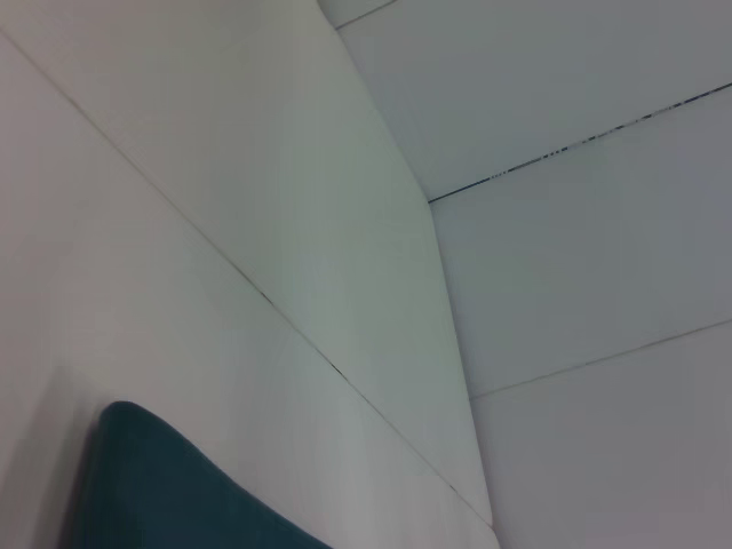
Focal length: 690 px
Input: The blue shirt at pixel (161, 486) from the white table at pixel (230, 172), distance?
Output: Roughly 0.243 meters.
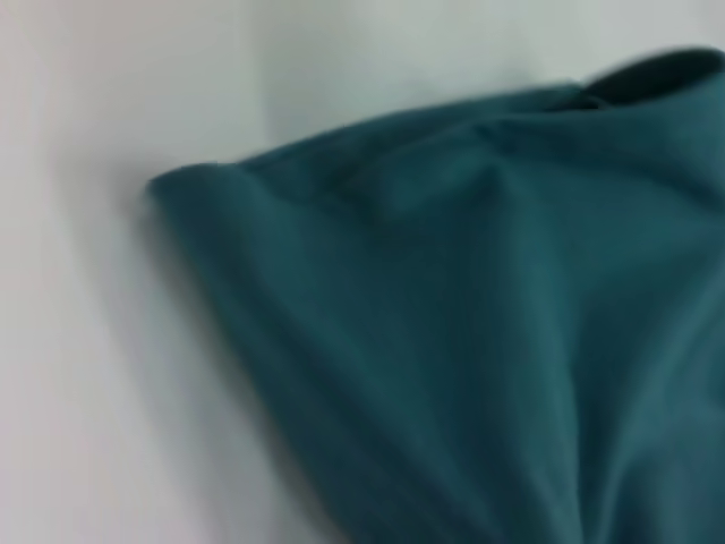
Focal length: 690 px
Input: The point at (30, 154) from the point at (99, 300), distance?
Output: Roughly 0.042 meters.
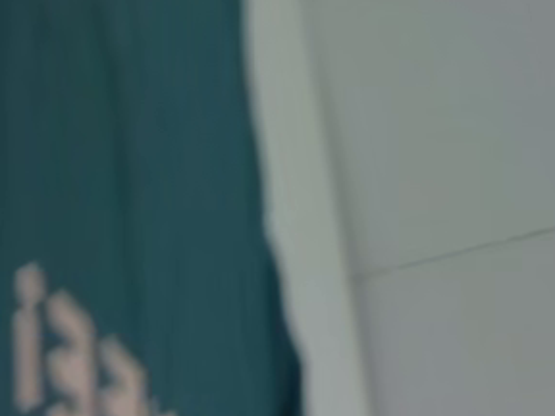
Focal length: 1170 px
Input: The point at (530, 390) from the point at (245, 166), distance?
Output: Roughly 0.385 meters.
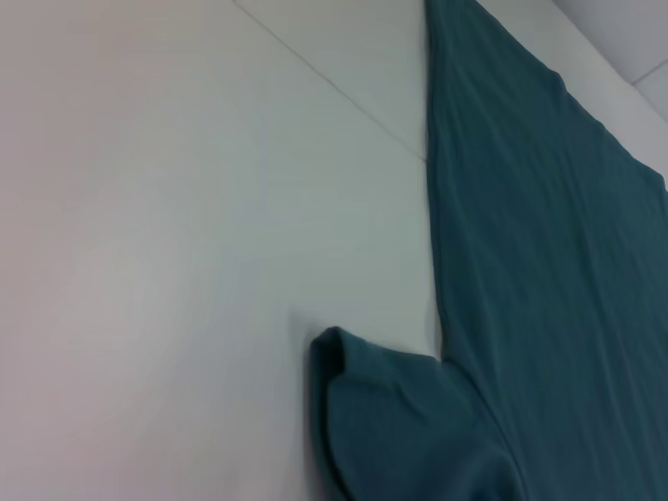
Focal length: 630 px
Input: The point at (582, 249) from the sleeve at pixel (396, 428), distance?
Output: Roughly 0.284 meters.
